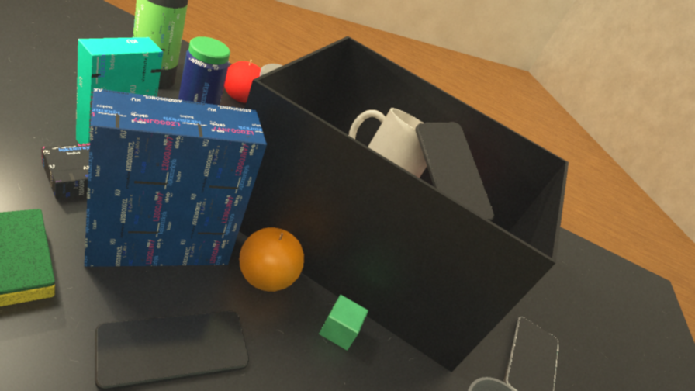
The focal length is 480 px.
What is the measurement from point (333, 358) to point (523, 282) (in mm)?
235

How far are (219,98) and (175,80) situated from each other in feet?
0.545

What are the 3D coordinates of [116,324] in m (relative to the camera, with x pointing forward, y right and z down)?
(0.502, -0.239, 0.134)

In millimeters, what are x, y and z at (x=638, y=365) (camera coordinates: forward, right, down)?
(768, 462, 269)

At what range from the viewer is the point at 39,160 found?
636mm

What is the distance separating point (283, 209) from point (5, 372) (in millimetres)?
323

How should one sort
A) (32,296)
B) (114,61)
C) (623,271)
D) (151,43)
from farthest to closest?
(623,271) > (151,43) > (114,61) > (32,296)

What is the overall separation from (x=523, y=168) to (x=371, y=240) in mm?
292

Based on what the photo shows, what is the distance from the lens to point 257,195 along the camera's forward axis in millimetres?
625

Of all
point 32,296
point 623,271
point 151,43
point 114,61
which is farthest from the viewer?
point 623,271

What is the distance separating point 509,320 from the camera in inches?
28.94

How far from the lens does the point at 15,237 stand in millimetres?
515

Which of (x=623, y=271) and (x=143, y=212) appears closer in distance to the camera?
(x=143, y=212)

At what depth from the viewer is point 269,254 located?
56.8cm

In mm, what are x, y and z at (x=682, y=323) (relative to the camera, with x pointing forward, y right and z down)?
(902, 624, 238)

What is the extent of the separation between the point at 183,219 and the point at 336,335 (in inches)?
8.86

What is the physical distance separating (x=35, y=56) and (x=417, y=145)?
0.643 m

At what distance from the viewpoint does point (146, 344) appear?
49.8cm

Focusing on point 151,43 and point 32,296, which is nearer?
point 32,296

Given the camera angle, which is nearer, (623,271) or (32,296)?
(32,296)

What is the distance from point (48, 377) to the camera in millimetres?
450

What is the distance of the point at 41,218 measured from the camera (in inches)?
21.36

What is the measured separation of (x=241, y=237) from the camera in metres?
0.665
